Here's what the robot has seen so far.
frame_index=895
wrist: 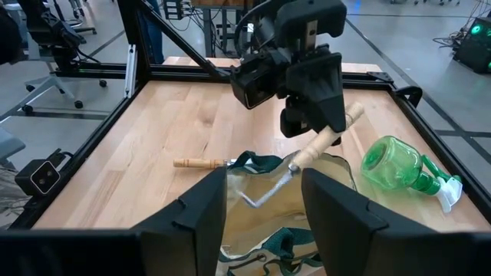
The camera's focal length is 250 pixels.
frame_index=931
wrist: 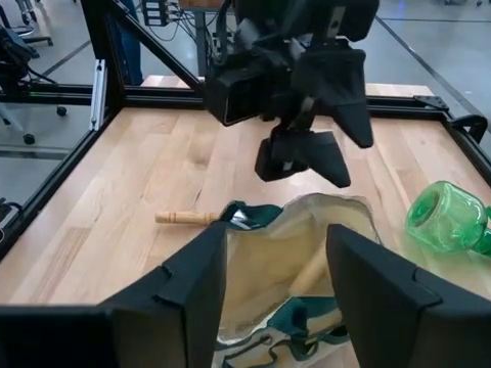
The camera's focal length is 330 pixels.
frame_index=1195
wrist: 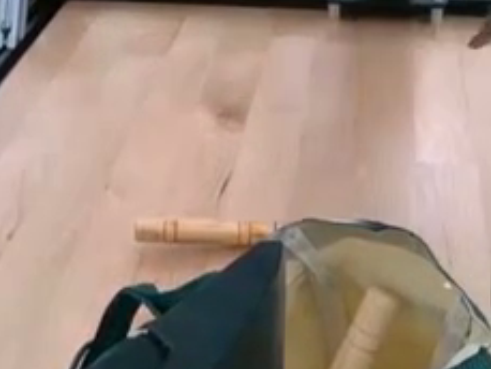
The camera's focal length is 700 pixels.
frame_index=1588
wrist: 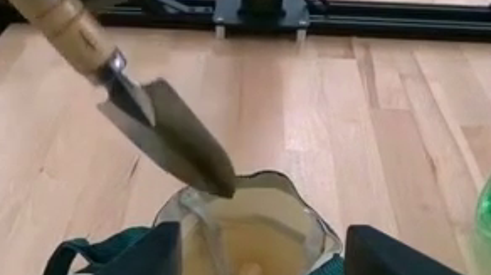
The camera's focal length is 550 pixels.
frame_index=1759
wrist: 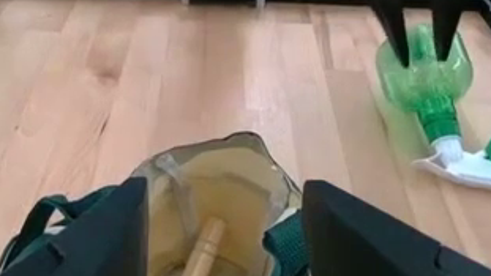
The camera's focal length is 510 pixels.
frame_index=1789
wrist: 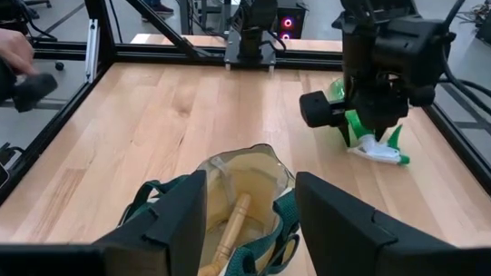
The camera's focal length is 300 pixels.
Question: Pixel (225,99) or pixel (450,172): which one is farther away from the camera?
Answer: pixel (225,99)

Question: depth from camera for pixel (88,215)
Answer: 15.2 inches

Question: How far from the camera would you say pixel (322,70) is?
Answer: 28.8 inches

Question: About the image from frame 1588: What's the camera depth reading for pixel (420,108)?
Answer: 24.0 inches

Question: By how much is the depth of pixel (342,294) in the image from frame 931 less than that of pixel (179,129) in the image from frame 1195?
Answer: 19.2 inches

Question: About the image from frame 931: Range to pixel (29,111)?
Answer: 93.5 inches

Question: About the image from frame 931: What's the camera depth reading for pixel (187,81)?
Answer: 27.7 inches

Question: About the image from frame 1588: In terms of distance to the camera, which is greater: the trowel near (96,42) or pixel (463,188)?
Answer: pixel (463,188)

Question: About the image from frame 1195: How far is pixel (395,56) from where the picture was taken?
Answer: 25.4 inches

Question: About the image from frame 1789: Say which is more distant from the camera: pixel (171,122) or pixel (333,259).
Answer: pixel (171,122)

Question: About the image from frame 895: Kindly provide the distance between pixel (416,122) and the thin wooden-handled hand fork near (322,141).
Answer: 18.6 inches

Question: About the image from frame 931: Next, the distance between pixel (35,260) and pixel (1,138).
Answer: 85.0 inches

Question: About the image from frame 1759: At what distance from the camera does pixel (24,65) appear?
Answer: 22.4 inches

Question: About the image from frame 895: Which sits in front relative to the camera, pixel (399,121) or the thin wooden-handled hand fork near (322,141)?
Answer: the thin wooden-handled hand fork near (322,141)

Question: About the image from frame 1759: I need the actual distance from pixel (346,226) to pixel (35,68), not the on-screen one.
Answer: 21.7 inches

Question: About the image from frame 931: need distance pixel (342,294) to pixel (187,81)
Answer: 26.7 inches

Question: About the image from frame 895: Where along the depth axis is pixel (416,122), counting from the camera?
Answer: 22.9 inches

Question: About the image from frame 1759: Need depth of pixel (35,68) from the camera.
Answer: 22.2 inches

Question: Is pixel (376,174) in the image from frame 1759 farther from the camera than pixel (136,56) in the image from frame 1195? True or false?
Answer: false

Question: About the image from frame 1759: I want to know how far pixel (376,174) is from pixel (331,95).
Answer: 4.7 inches

